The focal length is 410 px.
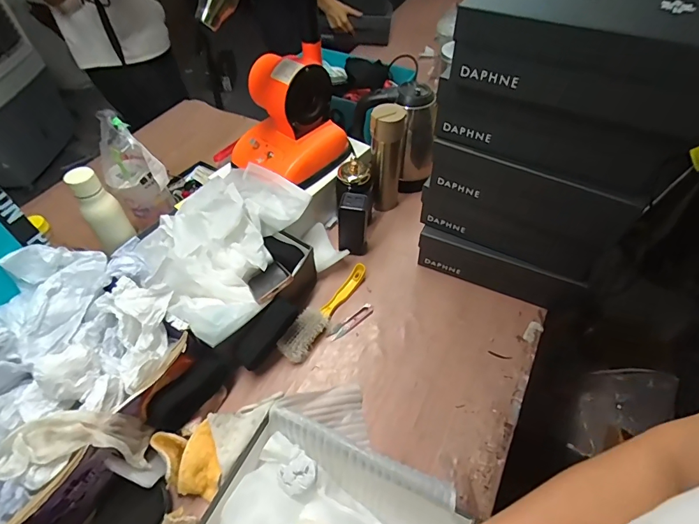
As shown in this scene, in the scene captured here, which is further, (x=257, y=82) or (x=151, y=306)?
(x=257, y=82)

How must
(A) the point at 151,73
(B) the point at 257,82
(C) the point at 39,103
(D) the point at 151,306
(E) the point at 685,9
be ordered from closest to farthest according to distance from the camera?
(E) the point at 685,9 → (D) the point at 151,306 → (B) the point at 257,82 → (A) the point at 151,73 → (C) the point at 39,103

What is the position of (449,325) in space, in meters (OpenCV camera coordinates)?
(0.185, 0.117, 0.750)

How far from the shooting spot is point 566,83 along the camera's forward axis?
45.9 cm

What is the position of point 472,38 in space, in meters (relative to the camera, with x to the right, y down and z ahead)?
(0.146, -0.264, 0.482)

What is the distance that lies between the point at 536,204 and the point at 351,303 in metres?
0.380

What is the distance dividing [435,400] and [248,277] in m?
0.418

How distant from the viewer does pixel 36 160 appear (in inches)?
78.00

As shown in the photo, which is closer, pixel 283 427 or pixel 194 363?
pixel 283 427

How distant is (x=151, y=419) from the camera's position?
0.594 m

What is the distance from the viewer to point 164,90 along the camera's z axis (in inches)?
55.57

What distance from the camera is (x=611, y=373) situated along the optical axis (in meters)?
0.994

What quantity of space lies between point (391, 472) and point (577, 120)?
1.610ft

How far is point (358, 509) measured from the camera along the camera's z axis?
1.677 feet

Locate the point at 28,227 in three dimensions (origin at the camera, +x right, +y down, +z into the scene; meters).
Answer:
(-0.486, -0.053, 0.617)

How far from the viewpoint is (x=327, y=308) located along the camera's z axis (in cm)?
77.0

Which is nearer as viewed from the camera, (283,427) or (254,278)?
(283,427)

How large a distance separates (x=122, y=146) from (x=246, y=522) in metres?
0.620

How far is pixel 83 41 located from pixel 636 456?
5.486 feet

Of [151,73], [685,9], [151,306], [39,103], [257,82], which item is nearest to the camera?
[685,9]

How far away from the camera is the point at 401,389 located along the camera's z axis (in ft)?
2.233

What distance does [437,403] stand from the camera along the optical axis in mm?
662

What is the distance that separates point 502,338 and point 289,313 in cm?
38.3
